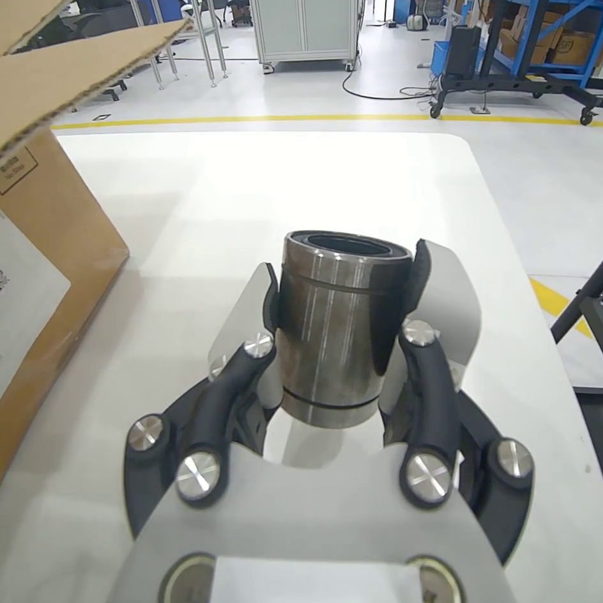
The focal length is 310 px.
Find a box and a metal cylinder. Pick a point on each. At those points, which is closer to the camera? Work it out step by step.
Box: pixel (26, 253), depth ≈ 17.7 cm
Metal cylinder: pixel (341, 284), depth ≈ 9.4 cm
Depths: 9.4 < 17.7
Closer: metal cylinder
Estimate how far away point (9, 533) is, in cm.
14.3
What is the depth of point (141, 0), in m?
2.817
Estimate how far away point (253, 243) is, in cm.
27.8
